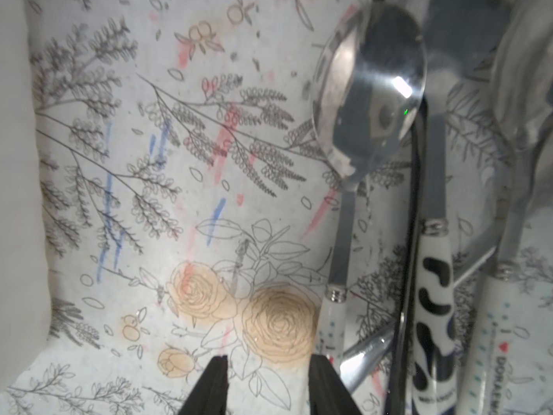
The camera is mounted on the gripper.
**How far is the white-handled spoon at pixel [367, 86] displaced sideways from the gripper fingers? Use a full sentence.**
Laterally, the white-handled spoon at pixel [367, 86] lies away from the gripper tips by 2.9 centimeters to the right.

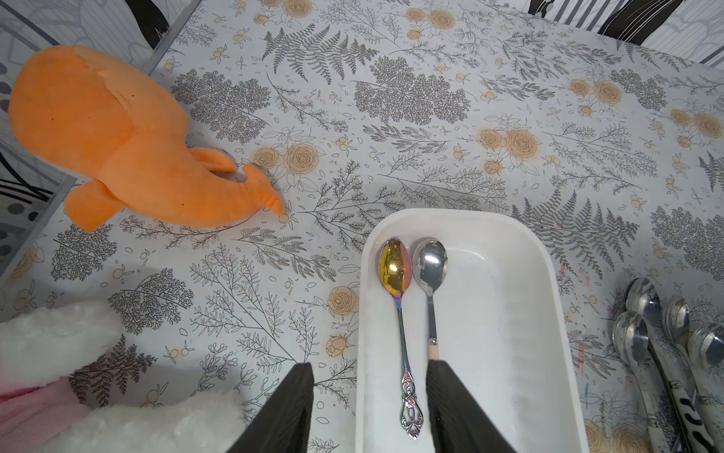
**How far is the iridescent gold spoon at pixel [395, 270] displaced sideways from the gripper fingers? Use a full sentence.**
Laterally, the iridescent gold spoon at pixel [395, 270] lies away from the gripper tips by 2.9 centimeters to the right.

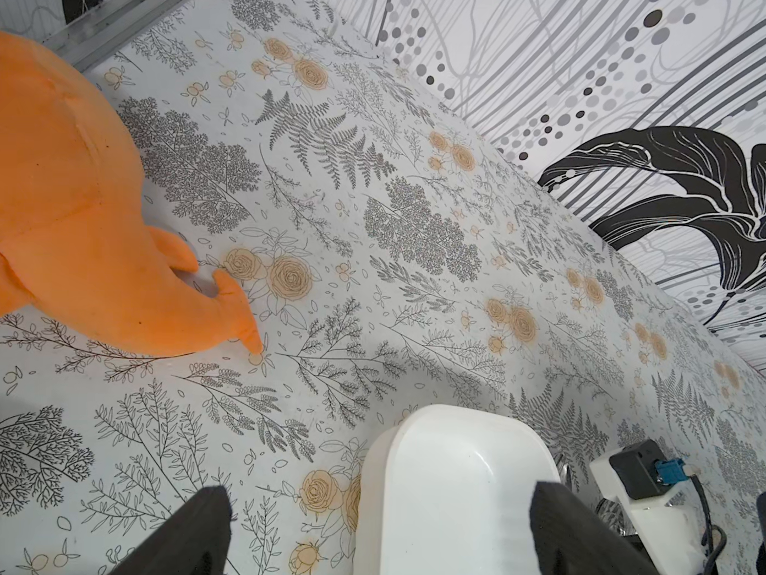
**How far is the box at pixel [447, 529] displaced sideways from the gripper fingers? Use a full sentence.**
Laterally, the box at pixel [447, 529] lies away from the gripper tips by 6.0 centimeters to the right.

